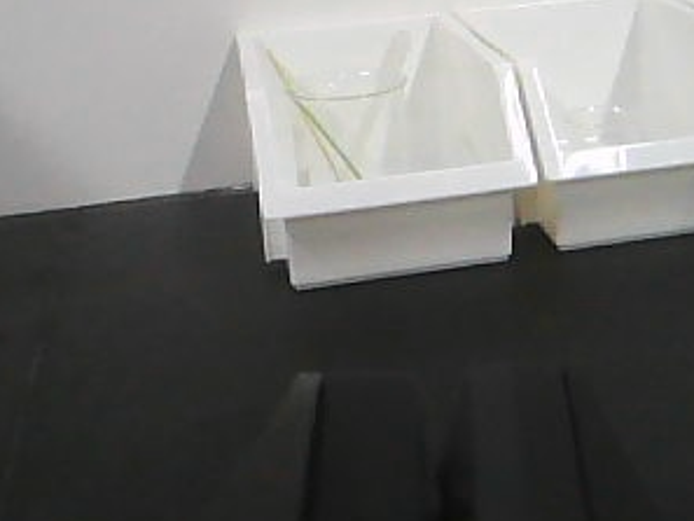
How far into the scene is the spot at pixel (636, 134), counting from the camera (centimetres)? About 82.4 cm
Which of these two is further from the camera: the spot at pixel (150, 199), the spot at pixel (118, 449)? The spot at pixel (150, 199)
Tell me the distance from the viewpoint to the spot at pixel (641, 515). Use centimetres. About 9.2 cm
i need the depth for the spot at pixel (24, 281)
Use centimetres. About 71.8 cm
